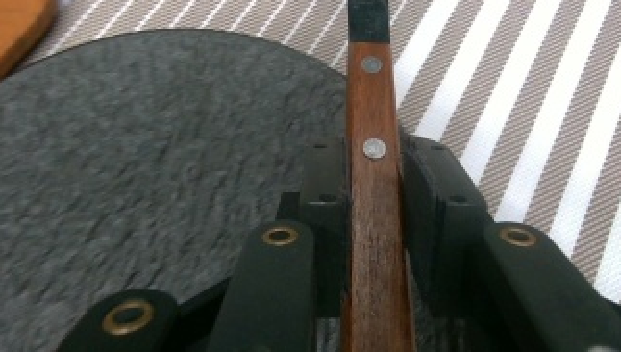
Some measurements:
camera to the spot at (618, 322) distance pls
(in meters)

Approx. 0.053 m.

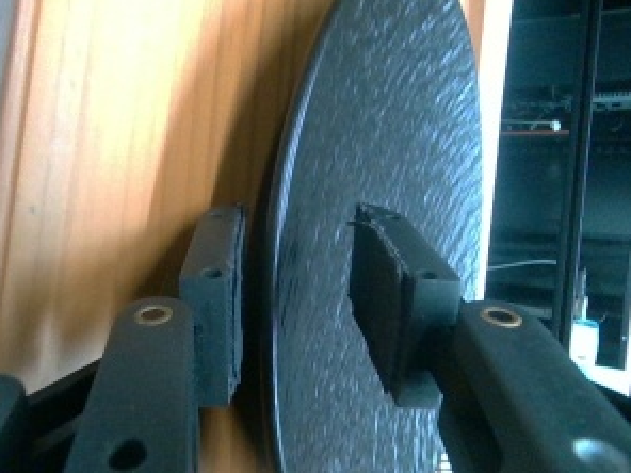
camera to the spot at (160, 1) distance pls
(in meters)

Approx. 0.087 m.

